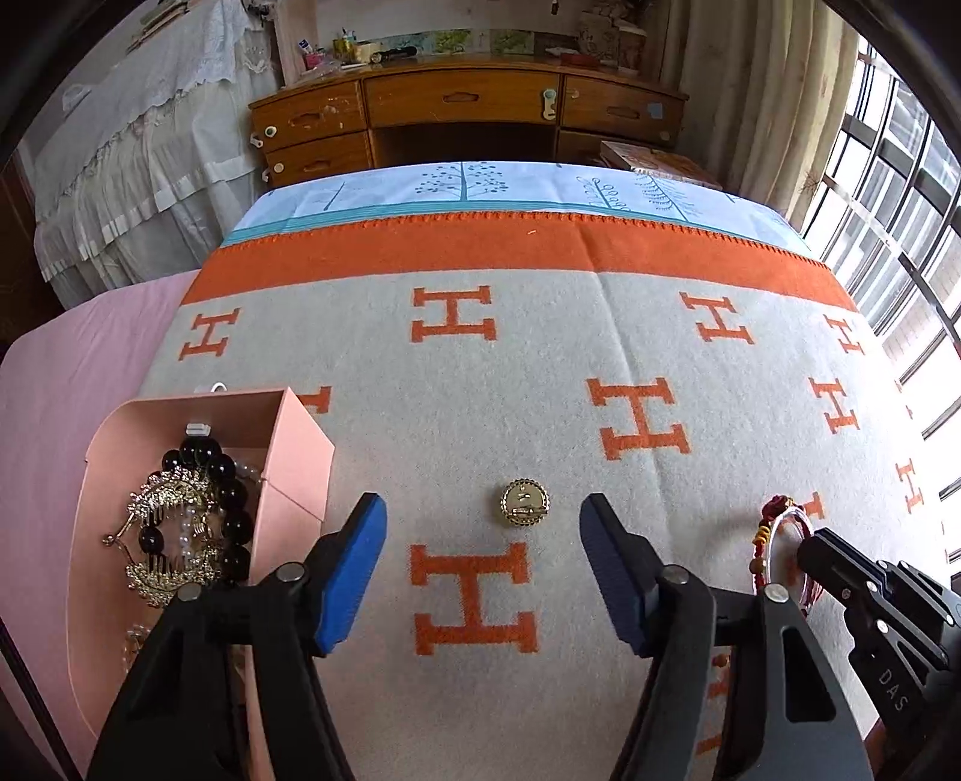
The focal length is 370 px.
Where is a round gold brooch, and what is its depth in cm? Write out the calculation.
Location: (524, 503)
Endpoints: (499, 502), (549, 502)
Apparent size = 549 - 499 = 50 px
Actual size ~ 2.0 cm
Depth = focal length * actual size / apparent size = 370 * 2.0 / 50 = 14.8 cm
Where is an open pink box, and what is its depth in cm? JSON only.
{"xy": [295, 433], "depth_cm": 12.3}
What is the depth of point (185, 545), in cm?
12.5
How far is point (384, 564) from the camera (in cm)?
13.4
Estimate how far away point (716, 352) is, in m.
0.188
